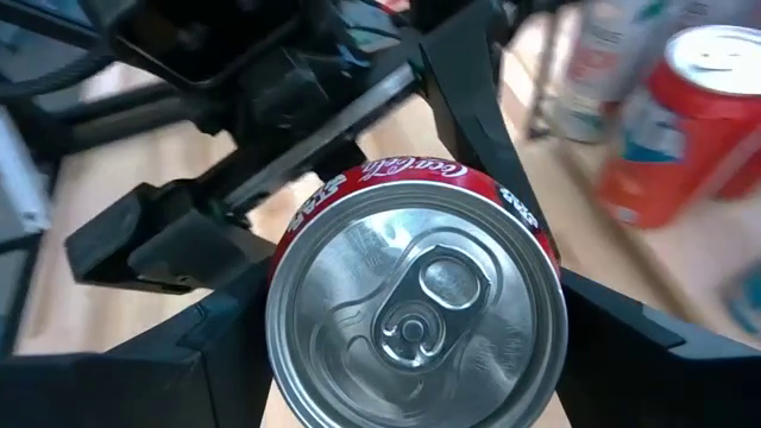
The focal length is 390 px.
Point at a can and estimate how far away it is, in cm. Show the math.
Pixel: (419, 322)
Edge pixels: (269, 292), (560, 292)
Apparent size = 560 - 269 = 291 px
Physical size ~ 5.6 cm
Depth = focal length * physical size / apparent size = 390 * 5.6 / 291 = 7.5 cm
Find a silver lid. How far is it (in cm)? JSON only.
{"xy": [711, 51], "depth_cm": 20.0}
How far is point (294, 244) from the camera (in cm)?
7.6
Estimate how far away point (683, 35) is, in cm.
21.0
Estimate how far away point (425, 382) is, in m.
0.074
